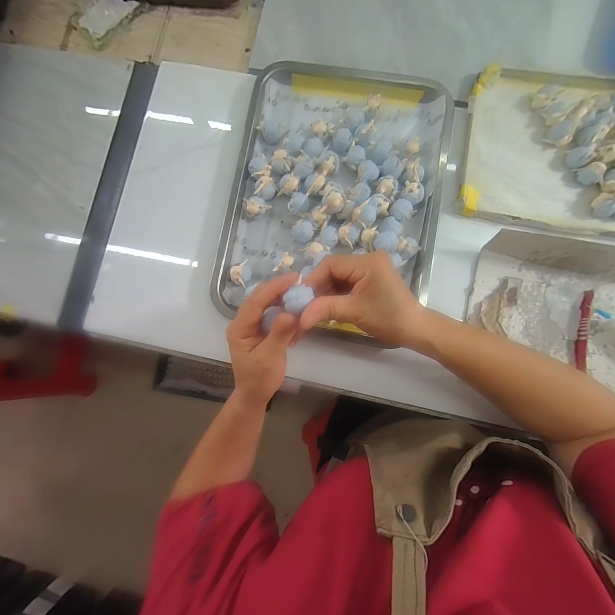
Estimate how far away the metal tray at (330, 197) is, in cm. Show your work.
Endpoints: (214, 306), (446, 90)
Actual size ≈ 40.7 cm
Apparent size = √((446 - 214)² + (306 - 90)²) = 317 px
Focal length ≈ 280 px
Depth = focal length × actual size / apparent size = 280 × 40.7 / 317 = 35.9 cm
